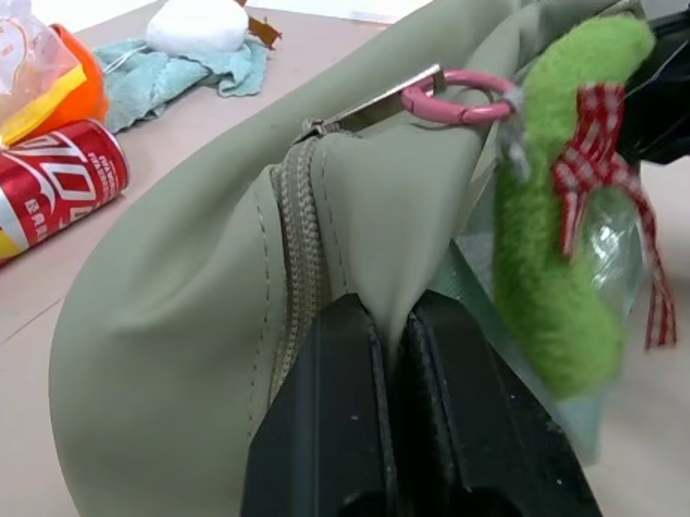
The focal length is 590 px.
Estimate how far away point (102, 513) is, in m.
0.117
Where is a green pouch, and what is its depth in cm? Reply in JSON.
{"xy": [188, 311], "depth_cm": 10.1}
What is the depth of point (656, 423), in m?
0.236
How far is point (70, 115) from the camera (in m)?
0.364
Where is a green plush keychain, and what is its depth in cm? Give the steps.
Pixel: (571, 333)
Edge pixels: (564, 37), (590, 390)
Size in the image = √((590 - 564)² + (390 - 37)²) = 354 px
Actual size ≈ 7.1 cm
Distance from the camera = focal length × actual size / size in the image = 590 × 7.1 / 354 = 11.8 cm
